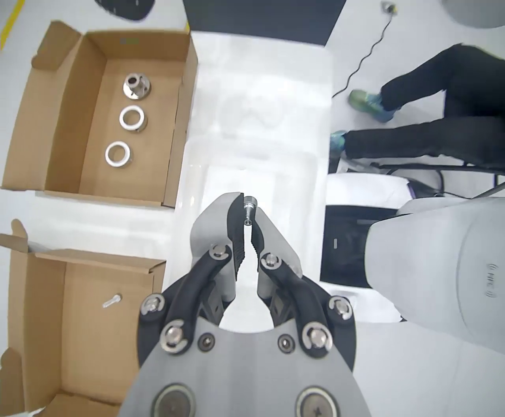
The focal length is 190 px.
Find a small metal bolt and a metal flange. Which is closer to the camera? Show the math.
Small metal bolt: at (249, 209), depth: about 13.4 cm
Metal flange: at (136, 86), depth: about 35.6 cm
Depths: 13.4 < 35.6
Closer: small metal bolt
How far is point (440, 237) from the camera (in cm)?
25.3
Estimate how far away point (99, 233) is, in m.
0.36
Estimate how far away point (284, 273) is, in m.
0.08
